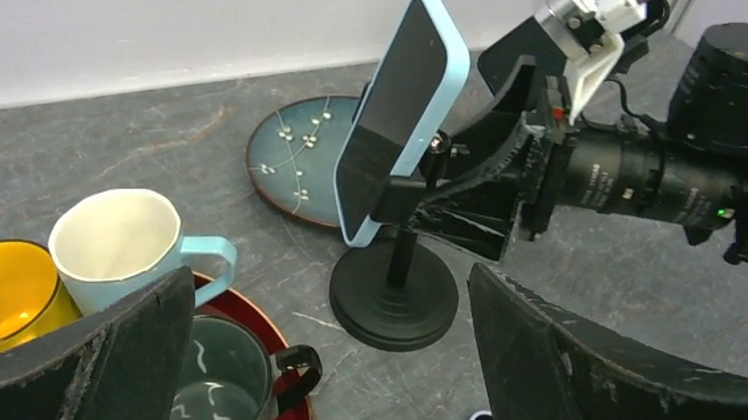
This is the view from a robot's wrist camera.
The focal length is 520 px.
How far is the fingertip position from the black clamp stand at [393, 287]? Report lengths in inches. Answer in JSON.
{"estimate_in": 12}
Is the light-blue phone located at the right of the gripper, in this picture? Answer in JSON.
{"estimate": true}
Give me the range from the camera to the light-blue phone. Report lengths in inches. Answer in JSON.
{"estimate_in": 12}
